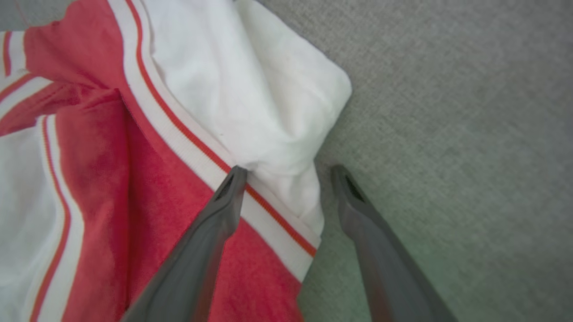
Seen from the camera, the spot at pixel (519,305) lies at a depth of 0.086 m.
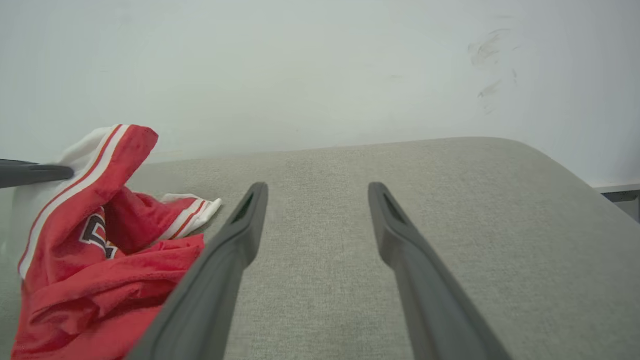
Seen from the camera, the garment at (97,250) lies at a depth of 0.197 m.
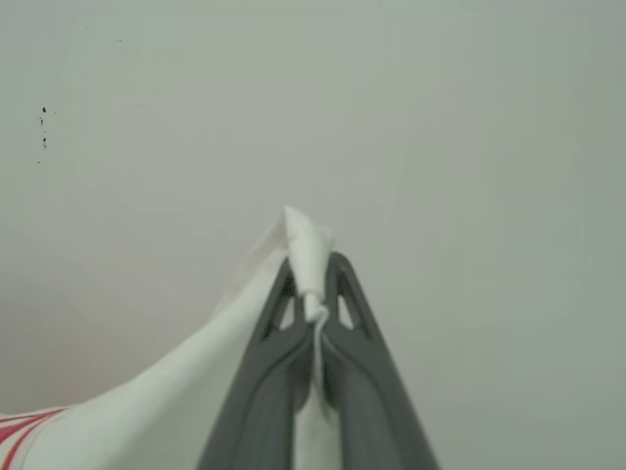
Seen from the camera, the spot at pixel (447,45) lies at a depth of 0.374 m.
